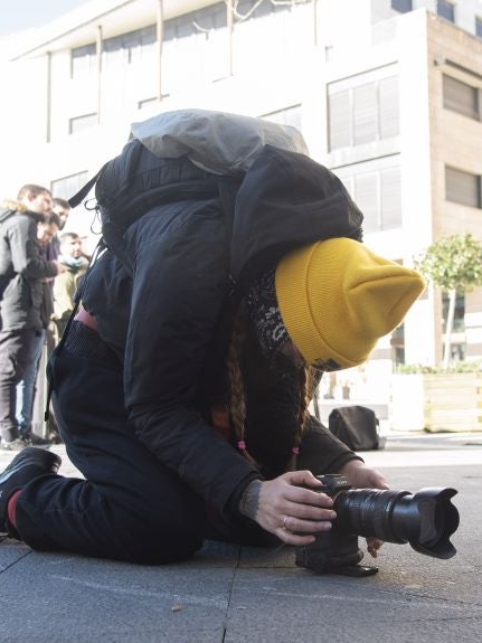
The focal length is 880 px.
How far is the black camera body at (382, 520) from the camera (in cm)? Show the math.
Endpoints: (315, 538), (456, 553)
Physical span ~ 30.8 cm
Apparent span = sqrt((456 - 315)**2 + (553 - 538)**2) = 142 px
Distance = focal length * physical span / apparent span = 880 * 30.8 / 142 = 190.9 cm
